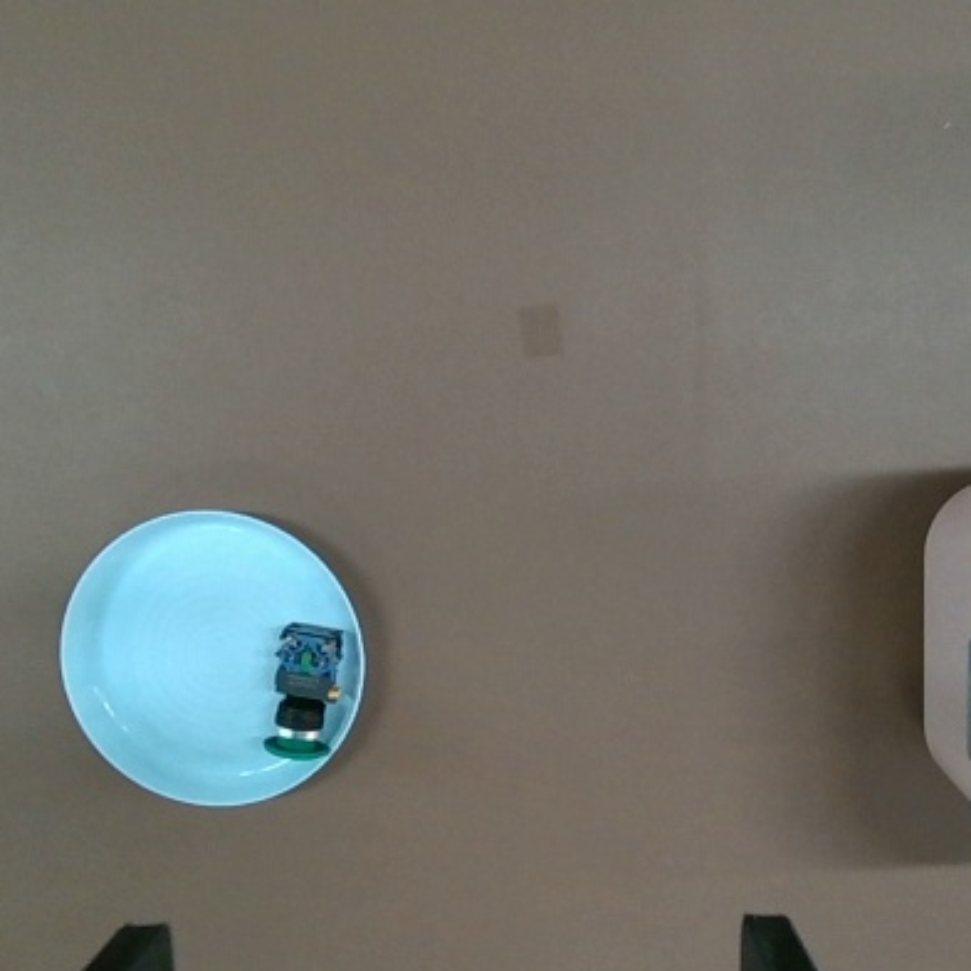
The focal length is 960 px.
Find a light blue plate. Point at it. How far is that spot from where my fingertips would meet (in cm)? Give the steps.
Where the fingertips would meet: pixel (464, 935), depth ~ 16.4 cm
Light blue plate: pixel (179, 613), depth ~ 59.6 cm
Forward = object depth - fingertip depth = 59.6 - 16.4 = 43.2 cm
Right of the fingertips ~ -20.5 cm
Down from the fingertips ~ -3.7 cm
Distance = sqrt(forward**2 + right**2 + down**2) = sqrt(43.2**2 + (-20.5)**2 + (-3.7)**2) = 48.0 cm
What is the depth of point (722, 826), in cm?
61.9
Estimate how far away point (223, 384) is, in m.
0.576
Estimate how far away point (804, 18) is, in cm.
54.7
